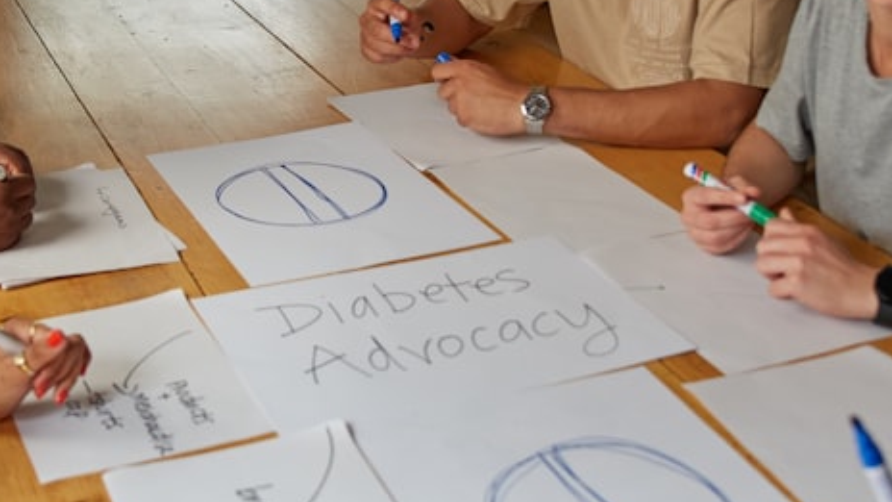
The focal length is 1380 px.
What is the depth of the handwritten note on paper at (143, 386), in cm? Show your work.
Edge pixels: (14, 420), (235, 370)
True size: about 19.5 cm
Size in pixels = sqrt((235 - 14)^2 + (420 - 370)^2) = 227 px
Distance = focal length * true size / size in pixels = 1380 * 19.5 / 227 = 118.5 cm
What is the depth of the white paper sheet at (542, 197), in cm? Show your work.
Edge pixels: (433, 172), (678, 215)
True size: about 28.5 cm
Size in pixels = sqrt((678 - 433)^2 + (215 - 172)^2) = 249 px
Distance = focal length * true size / size in pixels = 1380 * 28.5 / 249 = 158.0 cm
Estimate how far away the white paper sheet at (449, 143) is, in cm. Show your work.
Edge pixels: (332, 100), (549, 141)
True size: about 29.2 cm
Size in pixels = sqrt((549 - 332)^2 + (141 - 100)^2) = 221 px
Distance = focal length * true size / size in pixels = 1380 * 29.2 / 221 = 182.3 cm
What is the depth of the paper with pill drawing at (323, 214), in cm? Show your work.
Edge pixels: (152, 158), (496, 238)
True size: about 40.6 cm
Size in pixels = sqrt((496 - 152)^2 + (238 - 158)^2) = 353 px
Distance = focal length * true size / size in pixels = 1380 * 40.6 / 353 = 158.7 cm
